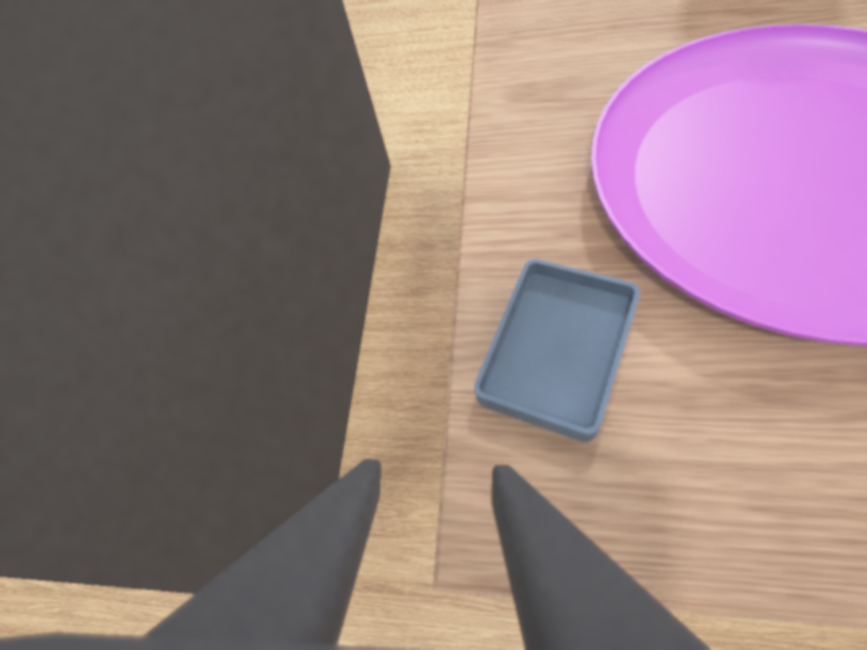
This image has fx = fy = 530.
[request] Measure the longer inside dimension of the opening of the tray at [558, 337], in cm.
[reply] Approx. 6 cm.
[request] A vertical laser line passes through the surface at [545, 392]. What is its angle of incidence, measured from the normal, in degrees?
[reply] Approx. 0 deg.
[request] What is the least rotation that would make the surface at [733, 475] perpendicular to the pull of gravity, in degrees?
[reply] Approx. 0 deg.
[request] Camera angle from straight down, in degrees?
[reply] Approx. 31 deg.
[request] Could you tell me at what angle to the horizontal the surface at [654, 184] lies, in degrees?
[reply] Approx. 0 deg.
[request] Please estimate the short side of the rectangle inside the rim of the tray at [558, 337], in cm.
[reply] Approx. 4 cm.
